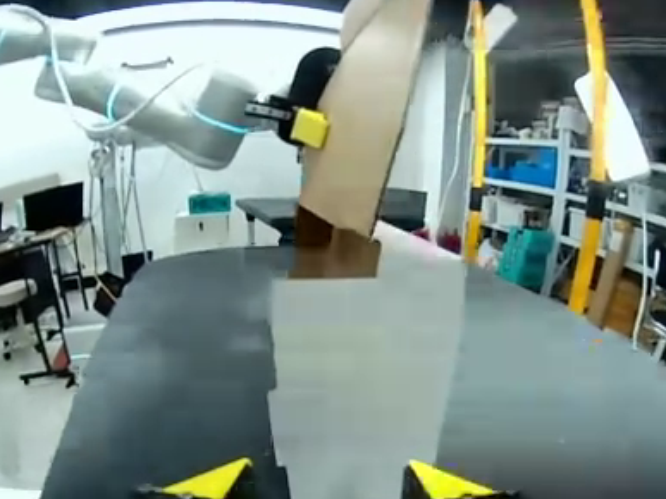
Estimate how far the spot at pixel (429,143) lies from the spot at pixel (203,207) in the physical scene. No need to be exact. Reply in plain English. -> Close to 8 feet.
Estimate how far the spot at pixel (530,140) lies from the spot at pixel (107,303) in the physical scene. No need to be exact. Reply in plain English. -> Close to 11 feet.
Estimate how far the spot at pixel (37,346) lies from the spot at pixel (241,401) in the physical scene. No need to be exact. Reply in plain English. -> Close to 8 feet.
